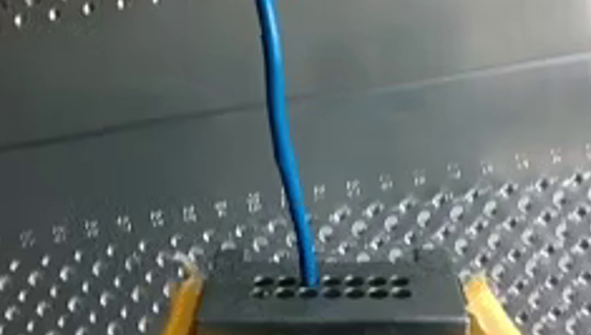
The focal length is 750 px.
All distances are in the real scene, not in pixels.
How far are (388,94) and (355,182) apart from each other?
0.055 meters

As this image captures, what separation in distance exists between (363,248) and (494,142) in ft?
0.325

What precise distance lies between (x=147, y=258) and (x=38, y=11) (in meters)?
0.155

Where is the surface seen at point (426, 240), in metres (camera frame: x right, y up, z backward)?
(0.079, -0.044, -0.451)

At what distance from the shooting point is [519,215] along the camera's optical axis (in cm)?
44.4

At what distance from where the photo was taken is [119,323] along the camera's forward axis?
47.2 cm

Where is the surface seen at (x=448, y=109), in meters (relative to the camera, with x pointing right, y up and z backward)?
(0.088, 0.033, -0.434)

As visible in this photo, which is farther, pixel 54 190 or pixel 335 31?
pixel 54 190

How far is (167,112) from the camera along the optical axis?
0.445m

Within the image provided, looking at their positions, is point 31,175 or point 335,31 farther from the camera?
point 31,175

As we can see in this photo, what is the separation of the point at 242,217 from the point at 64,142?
114 millimetres

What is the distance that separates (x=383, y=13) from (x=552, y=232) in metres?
0.163

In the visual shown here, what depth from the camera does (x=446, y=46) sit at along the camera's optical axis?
42.7 centimetres

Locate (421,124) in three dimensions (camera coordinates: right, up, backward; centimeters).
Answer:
(7.3, 2.5, -43.7)

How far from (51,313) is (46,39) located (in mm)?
167

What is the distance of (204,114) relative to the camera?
1.457ft

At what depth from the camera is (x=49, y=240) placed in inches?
18.29

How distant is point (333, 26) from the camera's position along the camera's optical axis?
1.408ft

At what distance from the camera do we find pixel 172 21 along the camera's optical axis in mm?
434

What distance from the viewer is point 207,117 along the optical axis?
444mm
